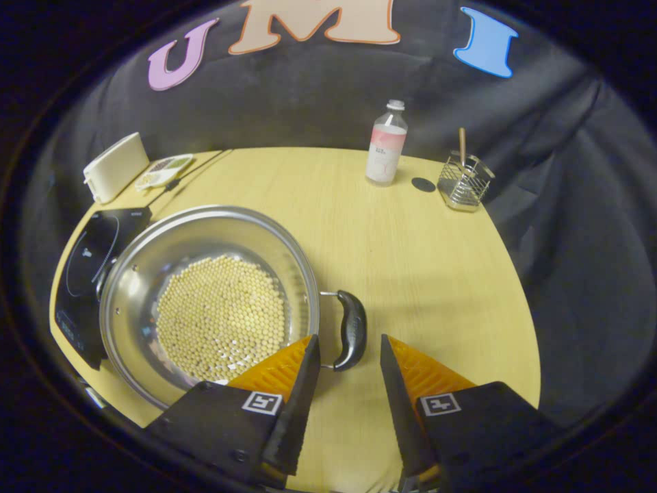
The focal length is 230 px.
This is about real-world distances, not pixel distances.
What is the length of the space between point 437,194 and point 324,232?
10.40 inches

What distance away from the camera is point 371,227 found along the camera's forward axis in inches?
13.22

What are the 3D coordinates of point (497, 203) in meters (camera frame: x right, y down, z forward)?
(0.555, -0.170, 0.559)

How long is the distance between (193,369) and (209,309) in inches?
3.53

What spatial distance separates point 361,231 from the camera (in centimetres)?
33.0

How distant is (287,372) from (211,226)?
0.761ft

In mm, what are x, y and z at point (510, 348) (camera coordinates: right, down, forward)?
(247, 162, 192)

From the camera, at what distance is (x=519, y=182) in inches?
18.37

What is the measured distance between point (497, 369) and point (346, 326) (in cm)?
22.8

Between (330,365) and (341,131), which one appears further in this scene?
(341,131)

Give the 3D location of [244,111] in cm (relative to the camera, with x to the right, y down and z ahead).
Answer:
(-22.6, -38.6, 42.6)

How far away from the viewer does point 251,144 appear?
0.522 meters

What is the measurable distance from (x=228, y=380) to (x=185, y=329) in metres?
0.091

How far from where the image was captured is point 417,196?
0.397m

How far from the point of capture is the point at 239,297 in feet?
0.818

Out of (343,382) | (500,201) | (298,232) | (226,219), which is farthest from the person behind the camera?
(500,201)

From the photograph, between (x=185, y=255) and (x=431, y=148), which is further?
(x=431, y=148)

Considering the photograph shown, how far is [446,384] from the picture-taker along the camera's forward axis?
0.236 feet

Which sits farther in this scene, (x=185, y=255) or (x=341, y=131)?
(x=341, y=131)

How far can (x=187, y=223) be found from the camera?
0.245 meters

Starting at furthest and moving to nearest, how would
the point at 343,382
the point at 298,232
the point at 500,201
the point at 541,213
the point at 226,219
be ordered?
the point at 500,201 > the point at 541,213 > the point at 298,232 > the point at 226,219 > the point at 343,382

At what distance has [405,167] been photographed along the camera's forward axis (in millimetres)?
472

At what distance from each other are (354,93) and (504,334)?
0.590 meters
